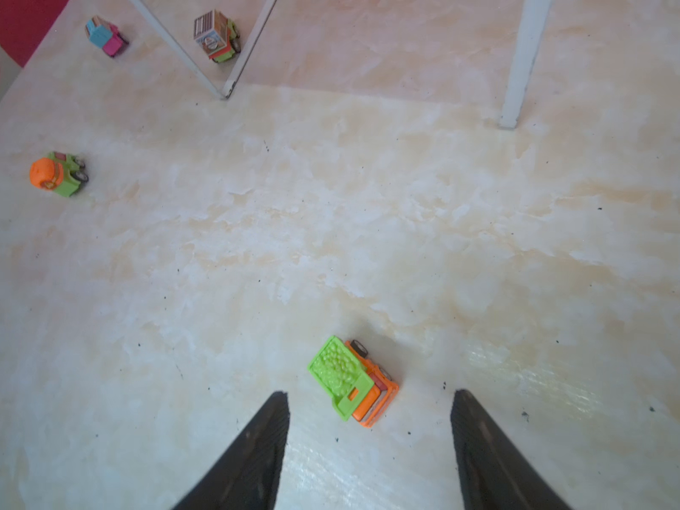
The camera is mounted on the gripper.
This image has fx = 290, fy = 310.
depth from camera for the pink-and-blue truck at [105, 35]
~388mm
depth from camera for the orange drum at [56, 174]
~331mm
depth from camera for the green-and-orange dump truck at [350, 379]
~169mm
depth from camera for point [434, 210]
~202mm
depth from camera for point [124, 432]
~249mm
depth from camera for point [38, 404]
~290mm
